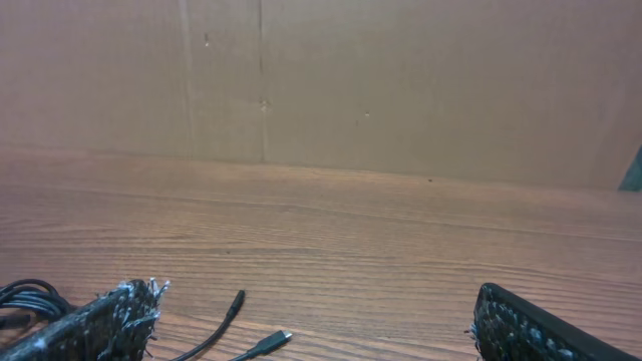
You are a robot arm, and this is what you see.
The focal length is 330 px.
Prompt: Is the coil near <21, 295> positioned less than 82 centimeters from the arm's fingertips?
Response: yes

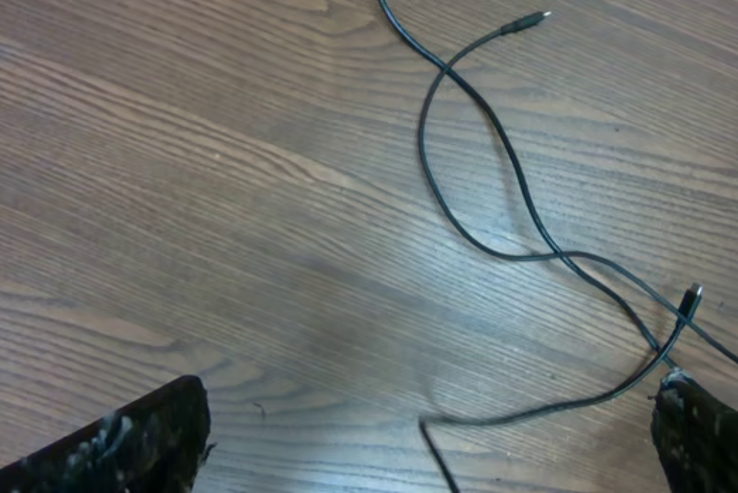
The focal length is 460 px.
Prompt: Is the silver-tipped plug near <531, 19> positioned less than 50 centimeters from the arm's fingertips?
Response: yes

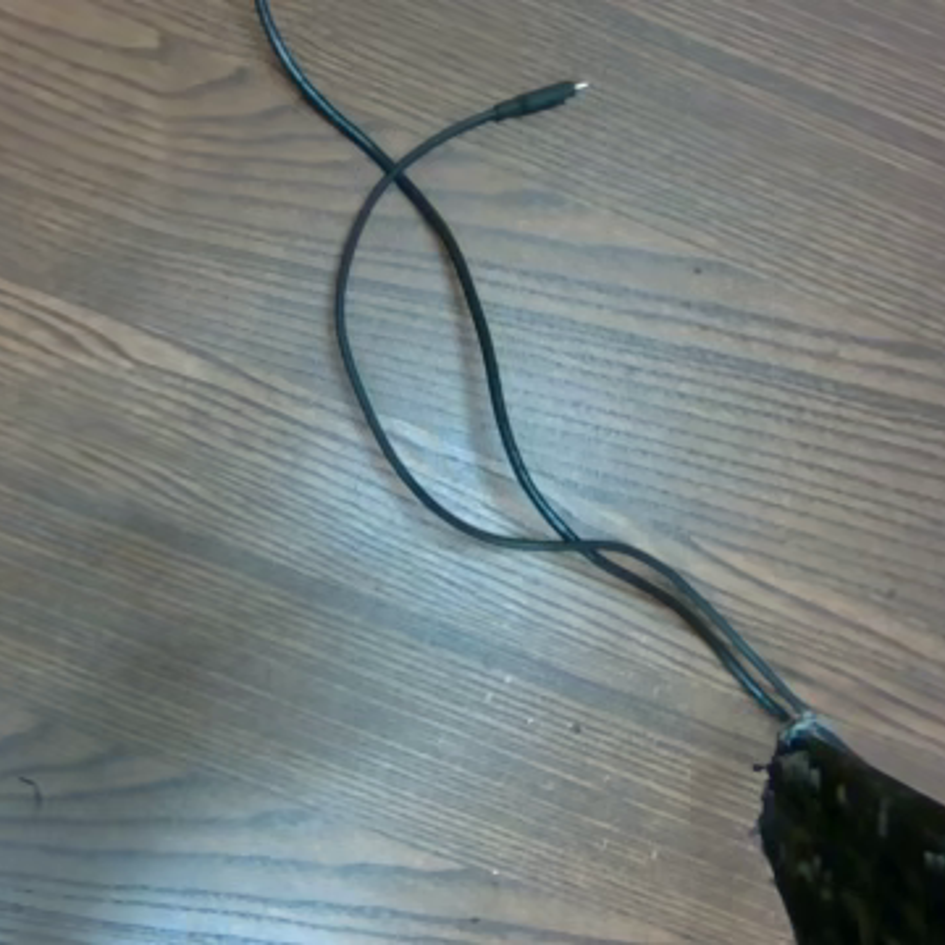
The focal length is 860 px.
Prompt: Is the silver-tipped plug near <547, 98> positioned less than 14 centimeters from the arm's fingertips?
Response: no

